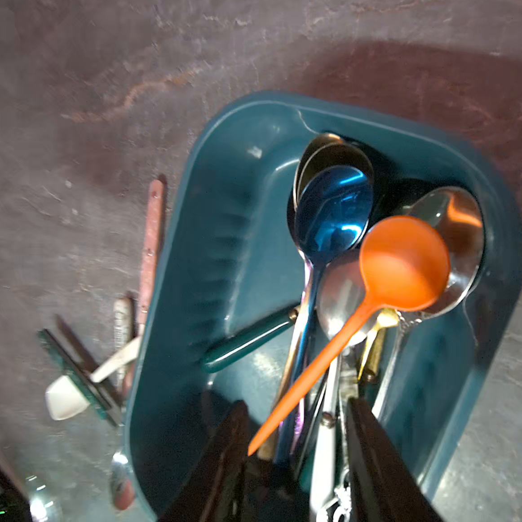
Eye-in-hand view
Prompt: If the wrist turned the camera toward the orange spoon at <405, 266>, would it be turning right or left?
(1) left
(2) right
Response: (2) right

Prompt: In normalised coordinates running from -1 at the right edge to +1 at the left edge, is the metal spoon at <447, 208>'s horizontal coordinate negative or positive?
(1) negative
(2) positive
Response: (1) negative

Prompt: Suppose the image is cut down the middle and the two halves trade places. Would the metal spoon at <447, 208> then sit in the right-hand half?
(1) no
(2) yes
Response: (1) no

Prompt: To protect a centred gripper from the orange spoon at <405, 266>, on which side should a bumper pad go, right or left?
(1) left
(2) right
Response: (2) right

